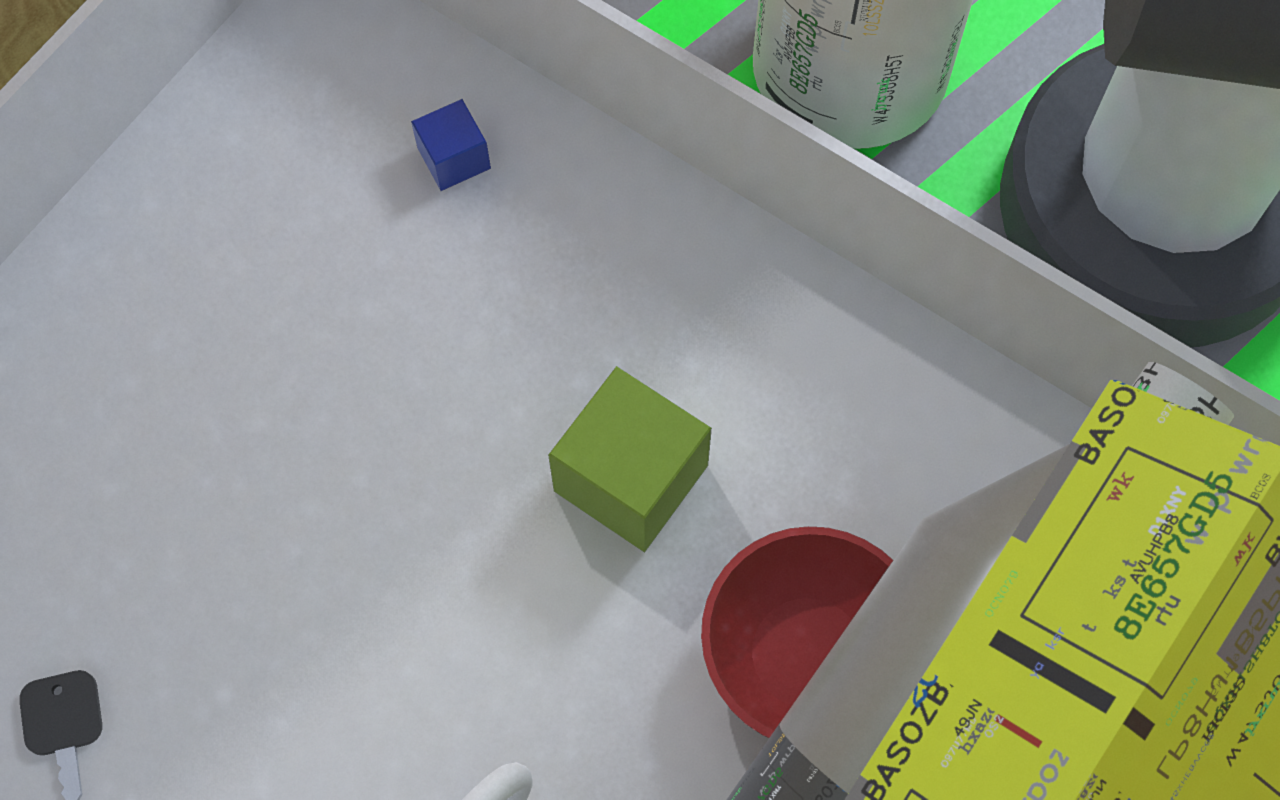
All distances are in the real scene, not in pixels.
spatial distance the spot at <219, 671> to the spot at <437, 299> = 168mm.
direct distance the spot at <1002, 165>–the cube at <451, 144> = 227mm.
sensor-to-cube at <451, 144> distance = 707mm.
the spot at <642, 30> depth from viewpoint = 669mm.
